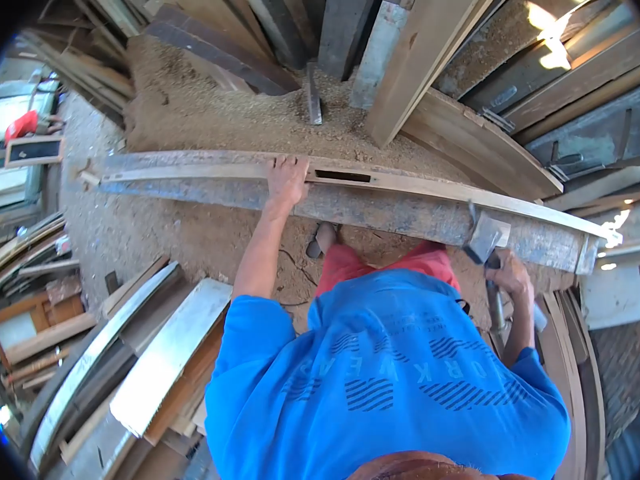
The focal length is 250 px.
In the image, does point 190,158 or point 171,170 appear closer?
point 171,170

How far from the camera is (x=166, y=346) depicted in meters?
1.039

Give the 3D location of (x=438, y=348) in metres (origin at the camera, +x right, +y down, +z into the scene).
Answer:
(0.151, 0.139, 0.267)

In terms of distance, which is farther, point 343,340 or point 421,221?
point 421,221

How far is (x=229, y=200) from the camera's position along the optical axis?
72.8 cm

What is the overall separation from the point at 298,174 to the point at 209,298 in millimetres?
1127

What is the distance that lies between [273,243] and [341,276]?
0.881 feet

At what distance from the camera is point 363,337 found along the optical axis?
0.984 feet

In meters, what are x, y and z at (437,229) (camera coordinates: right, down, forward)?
(0.329, -0.030, 0.638)

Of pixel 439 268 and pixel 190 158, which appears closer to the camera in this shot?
pixel 439 268

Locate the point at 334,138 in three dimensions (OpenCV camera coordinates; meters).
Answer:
(0.063, -0.456, 1.038)

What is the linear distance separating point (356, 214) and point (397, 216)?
0.374 ft

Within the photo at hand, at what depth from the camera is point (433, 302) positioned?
378 millimetres

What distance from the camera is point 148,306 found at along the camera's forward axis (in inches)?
54.27

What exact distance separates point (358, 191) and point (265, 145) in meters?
0.606

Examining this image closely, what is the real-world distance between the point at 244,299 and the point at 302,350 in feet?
0.484

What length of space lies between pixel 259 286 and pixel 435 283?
1.305 feet

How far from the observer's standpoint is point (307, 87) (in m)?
0.945

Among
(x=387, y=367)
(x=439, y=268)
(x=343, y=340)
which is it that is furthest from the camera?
(x=439, y=268)

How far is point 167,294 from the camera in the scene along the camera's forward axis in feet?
4.762

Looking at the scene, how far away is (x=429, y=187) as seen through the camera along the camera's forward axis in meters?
0.520

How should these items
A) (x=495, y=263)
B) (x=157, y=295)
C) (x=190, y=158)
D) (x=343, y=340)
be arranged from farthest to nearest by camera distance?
1. (x=157, y=295)
2. (x=190, y=158)
3. (x=495, y=263)
4. (x=343, y=340)

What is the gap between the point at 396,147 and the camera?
1030 millimetres
